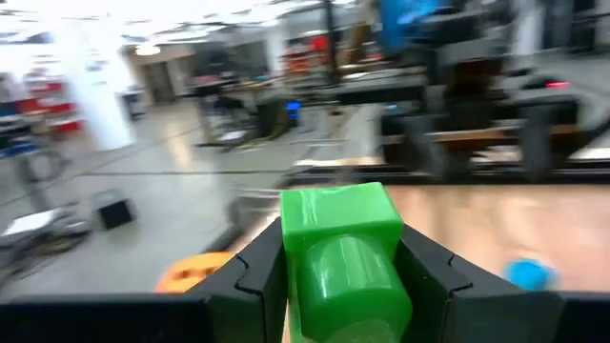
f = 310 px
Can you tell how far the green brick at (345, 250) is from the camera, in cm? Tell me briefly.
The green brick at (345, 250) has a depth from the camera of 7.8 centimetres.
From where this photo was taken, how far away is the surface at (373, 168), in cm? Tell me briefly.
The surface at (373, 168) is at a depth of 69.9 centimetres.
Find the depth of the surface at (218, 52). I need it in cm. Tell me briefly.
The distance between the lens and the surface at (218, 52) is 414.6 centimetres.
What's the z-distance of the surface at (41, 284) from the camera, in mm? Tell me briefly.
Relative to the camera, the surface at (41, 284) sits at a depth of 2005 millimetres.
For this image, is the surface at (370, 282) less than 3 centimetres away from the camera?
No.
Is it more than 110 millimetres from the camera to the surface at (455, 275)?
No.
